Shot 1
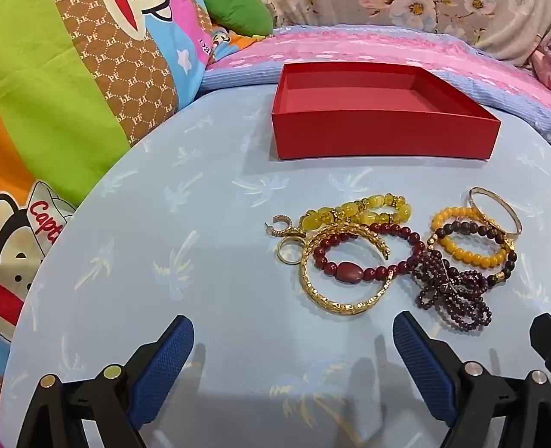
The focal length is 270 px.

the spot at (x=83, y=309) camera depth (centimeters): 16.1
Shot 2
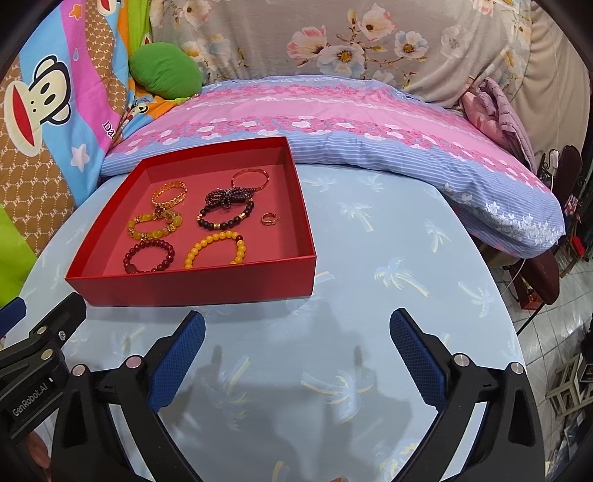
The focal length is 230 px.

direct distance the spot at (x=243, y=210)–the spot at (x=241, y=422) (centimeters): 21.3
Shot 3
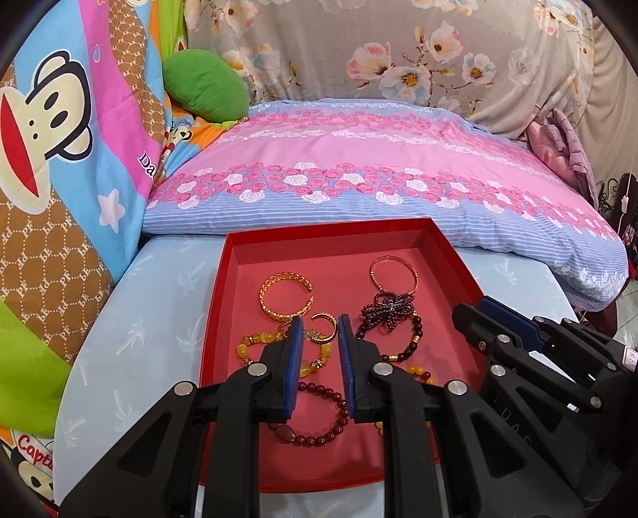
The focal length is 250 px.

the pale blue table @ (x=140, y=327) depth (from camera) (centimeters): 21.9
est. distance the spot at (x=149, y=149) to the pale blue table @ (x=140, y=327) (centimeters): 32.8
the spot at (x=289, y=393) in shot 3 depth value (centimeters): 7.0
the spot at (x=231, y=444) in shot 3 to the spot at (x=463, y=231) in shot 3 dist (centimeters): 33.3
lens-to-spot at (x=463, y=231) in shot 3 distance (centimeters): 28.6
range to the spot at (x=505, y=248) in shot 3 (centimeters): 28.8
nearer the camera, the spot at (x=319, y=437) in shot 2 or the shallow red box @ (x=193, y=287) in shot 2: spot at (x=319, y=437) in shot 2
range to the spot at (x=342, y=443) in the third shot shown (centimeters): 14.8
